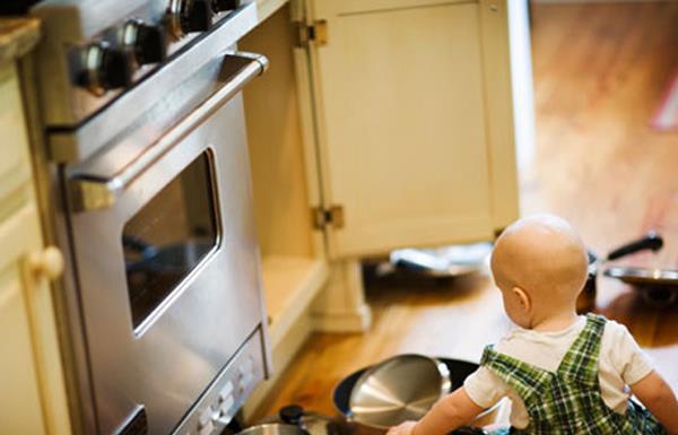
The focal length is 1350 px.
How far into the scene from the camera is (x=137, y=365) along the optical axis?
2.05 metres

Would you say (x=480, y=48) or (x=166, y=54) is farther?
(x=480, y=48)

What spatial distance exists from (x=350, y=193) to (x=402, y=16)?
0.41 meters

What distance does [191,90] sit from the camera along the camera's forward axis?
2.14m

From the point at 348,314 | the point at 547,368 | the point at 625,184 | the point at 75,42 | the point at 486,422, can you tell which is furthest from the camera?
the point at 625,184

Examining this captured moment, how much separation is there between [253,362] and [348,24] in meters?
0.75

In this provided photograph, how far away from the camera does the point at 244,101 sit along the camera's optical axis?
2.97m

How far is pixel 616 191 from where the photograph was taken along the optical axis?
144 inches

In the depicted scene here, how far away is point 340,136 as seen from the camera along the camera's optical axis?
9.56 ft

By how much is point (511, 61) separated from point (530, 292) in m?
0.84

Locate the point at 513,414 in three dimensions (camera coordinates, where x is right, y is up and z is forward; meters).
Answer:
(0.29, -0.32, 2.22)

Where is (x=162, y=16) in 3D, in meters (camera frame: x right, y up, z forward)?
(-0.27, 0.30, 2.04)

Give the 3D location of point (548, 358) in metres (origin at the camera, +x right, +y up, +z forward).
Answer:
(0.33, -0.22, 2.14)

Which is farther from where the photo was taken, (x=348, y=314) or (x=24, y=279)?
(x=348, y=314)

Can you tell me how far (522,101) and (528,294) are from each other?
5.60 ft

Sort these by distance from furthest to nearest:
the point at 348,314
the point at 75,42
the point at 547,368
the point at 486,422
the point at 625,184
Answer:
the point at 625,184
the point at 348,314
the point at 486,422
the point at 547,368
the point at 75,42

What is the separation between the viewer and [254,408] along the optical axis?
2.80 meters

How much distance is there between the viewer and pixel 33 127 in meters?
1.78

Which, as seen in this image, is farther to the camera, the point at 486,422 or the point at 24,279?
the point at 486,422

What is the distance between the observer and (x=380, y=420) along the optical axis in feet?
8.62

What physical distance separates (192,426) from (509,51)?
107 centimetres

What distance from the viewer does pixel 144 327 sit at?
2061 mm

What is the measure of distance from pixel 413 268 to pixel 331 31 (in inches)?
27.5
